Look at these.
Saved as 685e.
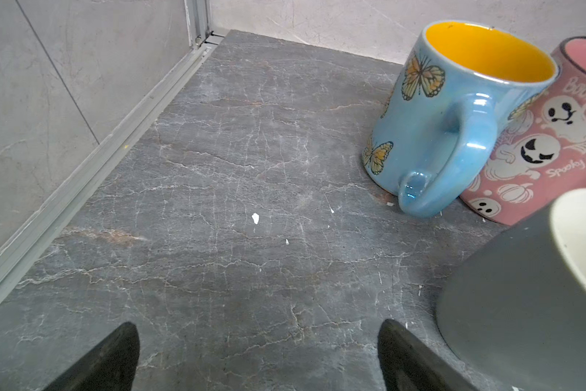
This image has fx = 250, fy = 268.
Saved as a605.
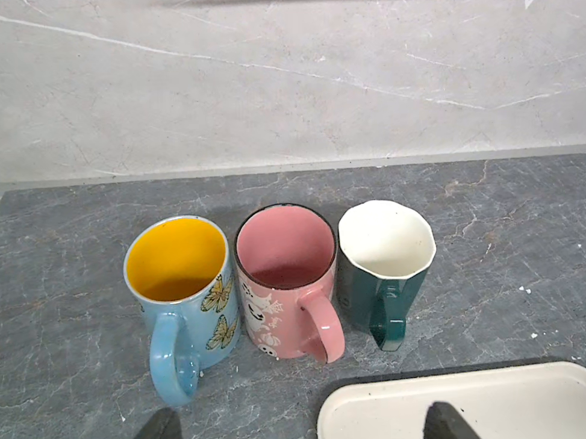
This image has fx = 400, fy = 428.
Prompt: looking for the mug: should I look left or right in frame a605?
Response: left

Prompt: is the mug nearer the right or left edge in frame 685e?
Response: right

